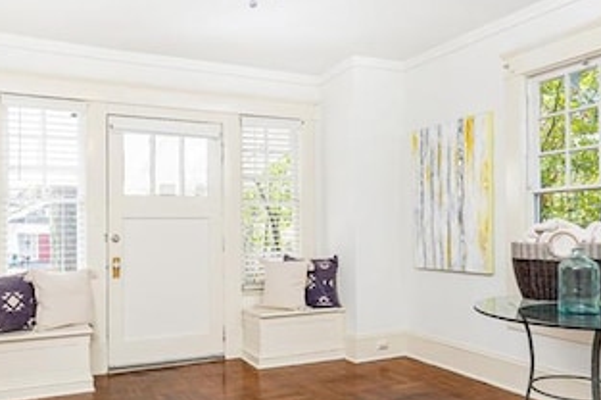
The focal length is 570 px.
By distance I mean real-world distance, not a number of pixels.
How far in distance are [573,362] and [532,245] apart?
1.02m

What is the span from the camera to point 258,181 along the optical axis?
211 inches

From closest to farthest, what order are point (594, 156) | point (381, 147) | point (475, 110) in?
point (594, 156) → point (475, 110) → point (381, 147)

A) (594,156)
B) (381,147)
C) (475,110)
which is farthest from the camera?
(381,147)

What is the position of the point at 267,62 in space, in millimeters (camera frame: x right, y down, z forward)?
(-289, -1234, 5173)

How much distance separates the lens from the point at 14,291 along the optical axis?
409 cm

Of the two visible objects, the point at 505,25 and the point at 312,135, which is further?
the point at 312,135

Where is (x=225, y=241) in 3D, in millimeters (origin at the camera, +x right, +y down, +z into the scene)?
(-677, 380, 5165)

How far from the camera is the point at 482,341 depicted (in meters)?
4.22

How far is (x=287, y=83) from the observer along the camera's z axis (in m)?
5.54

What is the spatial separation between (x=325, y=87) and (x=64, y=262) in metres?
2.85

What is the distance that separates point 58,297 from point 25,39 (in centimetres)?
202

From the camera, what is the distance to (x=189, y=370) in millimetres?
4721

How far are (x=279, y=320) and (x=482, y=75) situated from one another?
257cm

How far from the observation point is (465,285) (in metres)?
4.42

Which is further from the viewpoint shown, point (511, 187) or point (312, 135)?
point (312, 135)

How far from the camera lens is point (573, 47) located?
3571 millimetres

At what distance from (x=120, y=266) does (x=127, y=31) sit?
187 cm

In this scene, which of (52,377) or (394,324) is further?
(394,324)

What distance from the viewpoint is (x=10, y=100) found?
448cm

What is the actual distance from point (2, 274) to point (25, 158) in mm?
909

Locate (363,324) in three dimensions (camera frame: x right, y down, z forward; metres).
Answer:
(0.56, 1.10, 4.96)

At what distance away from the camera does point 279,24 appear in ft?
13.8
